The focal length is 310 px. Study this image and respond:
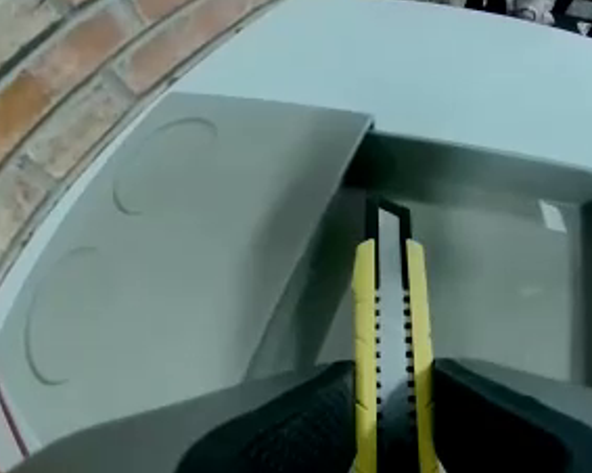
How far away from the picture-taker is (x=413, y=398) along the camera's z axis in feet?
0.307

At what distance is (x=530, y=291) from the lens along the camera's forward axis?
136 mm

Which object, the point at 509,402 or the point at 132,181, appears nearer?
the point at 509,402

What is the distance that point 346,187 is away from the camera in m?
0.203

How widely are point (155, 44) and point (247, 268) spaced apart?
0.320 metres

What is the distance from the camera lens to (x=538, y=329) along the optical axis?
0.413 feet

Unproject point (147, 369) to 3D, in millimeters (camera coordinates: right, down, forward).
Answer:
(-65, 57, 133)

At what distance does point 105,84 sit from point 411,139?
31.8 cm

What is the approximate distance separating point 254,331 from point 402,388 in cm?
6.0

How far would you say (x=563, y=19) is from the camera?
61.0cm

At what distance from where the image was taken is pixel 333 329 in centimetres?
16.2

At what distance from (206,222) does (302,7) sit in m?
0.378

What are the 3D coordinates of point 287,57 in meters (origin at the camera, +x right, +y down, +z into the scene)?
(-0.016, -0.189, 0.312)

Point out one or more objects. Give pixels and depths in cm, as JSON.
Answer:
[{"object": "open grey box", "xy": [553, 302], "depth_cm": 12.8}]

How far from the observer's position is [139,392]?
13.0 centimetres

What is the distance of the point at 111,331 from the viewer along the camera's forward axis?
0.149 metres

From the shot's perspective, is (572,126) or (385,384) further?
(572,126)

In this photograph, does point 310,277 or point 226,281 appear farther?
point 310,277
